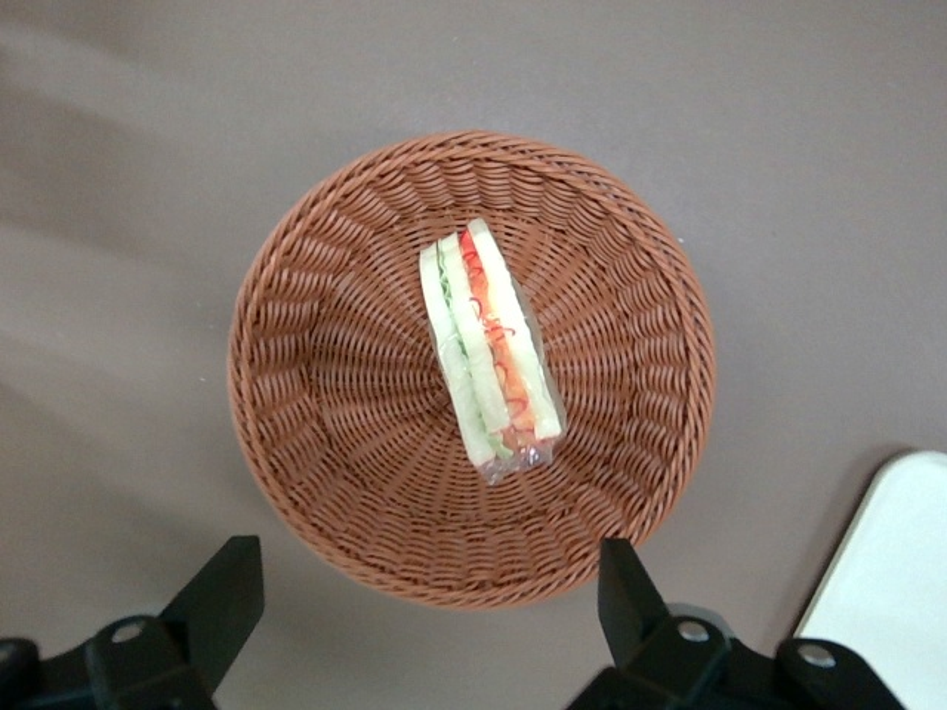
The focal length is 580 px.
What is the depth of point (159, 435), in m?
0.41
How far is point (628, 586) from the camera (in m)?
0.12
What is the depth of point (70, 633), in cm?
44.1
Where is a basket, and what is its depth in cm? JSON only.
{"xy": [341, 400], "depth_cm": 39.1}
